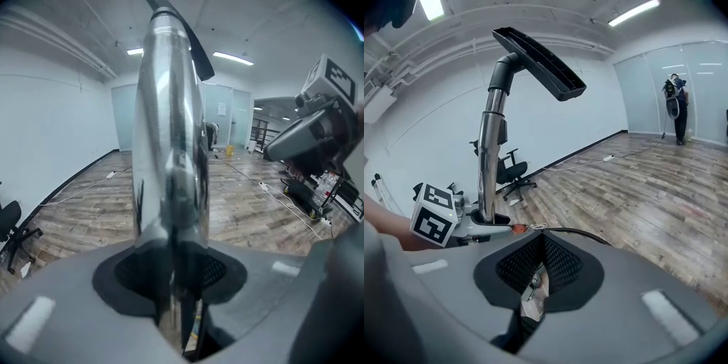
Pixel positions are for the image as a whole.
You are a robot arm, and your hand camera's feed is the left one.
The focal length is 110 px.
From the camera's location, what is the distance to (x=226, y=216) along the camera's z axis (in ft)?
3.631

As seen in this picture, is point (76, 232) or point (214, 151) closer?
point (76, 232)

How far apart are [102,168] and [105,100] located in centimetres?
249.4

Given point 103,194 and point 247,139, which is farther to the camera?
point 247,139

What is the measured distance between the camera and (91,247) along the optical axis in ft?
2.121

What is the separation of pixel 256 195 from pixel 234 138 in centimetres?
354.6

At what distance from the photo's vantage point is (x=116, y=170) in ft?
6.616

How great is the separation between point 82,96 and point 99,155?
1.733m

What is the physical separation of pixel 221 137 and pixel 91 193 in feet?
14.804

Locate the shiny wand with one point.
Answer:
[168,142]

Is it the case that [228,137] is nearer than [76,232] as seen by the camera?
No

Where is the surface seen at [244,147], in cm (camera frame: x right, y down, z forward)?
(278.9, -149.9, 437.7)

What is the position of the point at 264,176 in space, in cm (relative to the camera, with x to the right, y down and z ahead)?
(172.0, -11.3, 201.4)

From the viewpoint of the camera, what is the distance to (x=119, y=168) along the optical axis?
7.019 ft

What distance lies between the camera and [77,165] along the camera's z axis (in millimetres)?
1775

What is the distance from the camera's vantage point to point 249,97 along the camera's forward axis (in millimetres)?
3326

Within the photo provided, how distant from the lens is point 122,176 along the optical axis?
1816 millimetres

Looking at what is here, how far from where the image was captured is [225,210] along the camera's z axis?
1.188 metres
